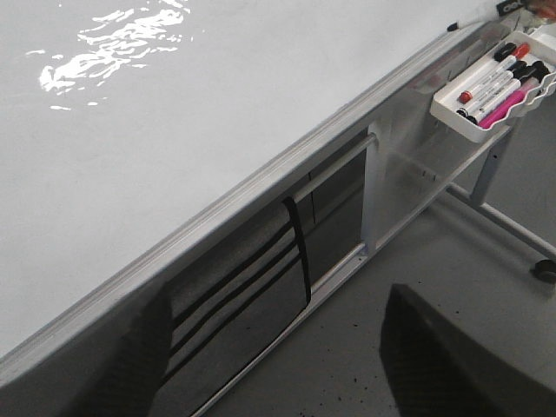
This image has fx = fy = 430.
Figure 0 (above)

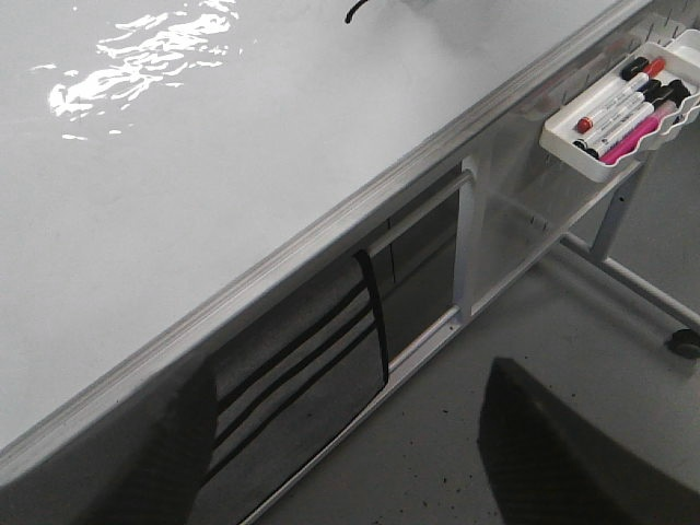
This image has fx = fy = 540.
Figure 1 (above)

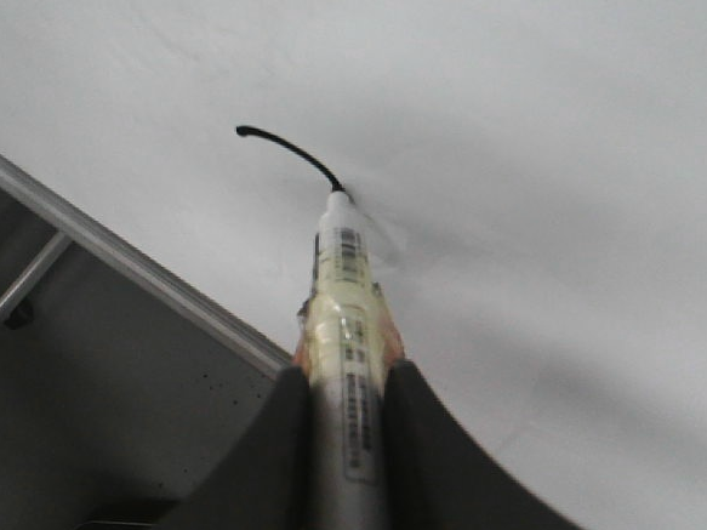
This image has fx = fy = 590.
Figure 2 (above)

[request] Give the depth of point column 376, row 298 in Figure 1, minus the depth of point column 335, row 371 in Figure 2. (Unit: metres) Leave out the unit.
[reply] 0.396
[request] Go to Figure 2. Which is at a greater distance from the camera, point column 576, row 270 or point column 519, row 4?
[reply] point column 576, row 270
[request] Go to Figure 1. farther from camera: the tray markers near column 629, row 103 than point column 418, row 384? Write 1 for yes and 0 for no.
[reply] 0
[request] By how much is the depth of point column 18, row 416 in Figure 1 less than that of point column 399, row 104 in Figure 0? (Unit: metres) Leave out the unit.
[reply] 0.228
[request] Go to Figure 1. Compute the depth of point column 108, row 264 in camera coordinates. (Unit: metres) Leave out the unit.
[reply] 0.290
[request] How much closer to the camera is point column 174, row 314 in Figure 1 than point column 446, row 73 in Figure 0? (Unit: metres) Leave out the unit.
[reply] 0.245
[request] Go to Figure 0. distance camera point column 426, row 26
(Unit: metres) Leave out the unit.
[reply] 0.411
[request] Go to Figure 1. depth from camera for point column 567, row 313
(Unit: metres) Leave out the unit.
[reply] 1.214
